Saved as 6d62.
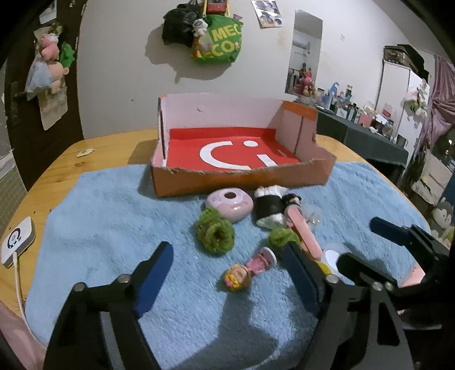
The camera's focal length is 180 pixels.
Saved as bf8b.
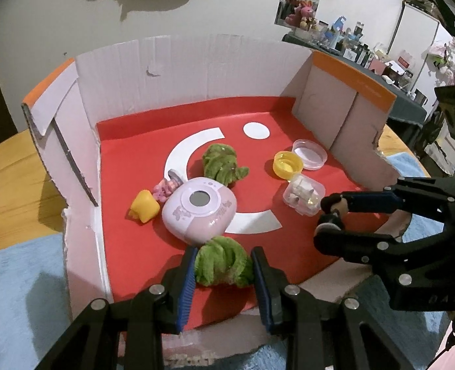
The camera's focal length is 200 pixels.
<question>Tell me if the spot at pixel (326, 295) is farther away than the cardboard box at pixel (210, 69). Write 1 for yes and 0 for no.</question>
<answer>0</answer>
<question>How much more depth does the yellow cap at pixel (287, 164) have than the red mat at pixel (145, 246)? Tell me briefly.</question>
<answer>Something like 6.2 cm.</answer>
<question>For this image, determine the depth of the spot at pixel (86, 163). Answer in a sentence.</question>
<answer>That's 13.8 cm.</answer>
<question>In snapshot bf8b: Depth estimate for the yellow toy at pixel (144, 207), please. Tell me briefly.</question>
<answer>Roughly 13.5 cm from the viewpoint.</answer>
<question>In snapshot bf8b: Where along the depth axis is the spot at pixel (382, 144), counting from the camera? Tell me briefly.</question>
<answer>Somewhere near 30.9 cm.</answer>
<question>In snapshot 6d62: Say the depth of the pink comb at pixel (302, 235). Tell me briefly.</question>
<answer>Estimated at 16.3 cm.</answer>
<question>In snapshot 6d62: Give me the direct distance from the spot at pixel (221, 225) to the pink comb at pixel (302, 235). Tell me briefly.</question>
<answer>About 8.3 cm.</answer>
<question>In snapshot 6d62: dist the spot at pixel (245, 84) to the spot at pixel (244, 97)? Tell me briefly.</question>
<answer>Estimated: 103.2 cm.</answer>
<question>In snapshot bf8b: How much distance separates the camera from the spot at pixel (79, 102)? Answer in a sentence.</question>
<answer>The camera is 13.7 cm from the spot at pixel (79, 102).</answer>
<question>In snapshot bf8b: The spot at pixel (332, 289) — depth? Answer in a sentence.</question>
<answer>The spot at pixel (332, 289) sits about 9.4 cm away.</answer>
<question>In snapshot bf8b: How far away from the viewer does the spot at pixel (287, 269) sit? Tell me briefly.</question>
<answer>Maybe 13.1 cm.</answer>
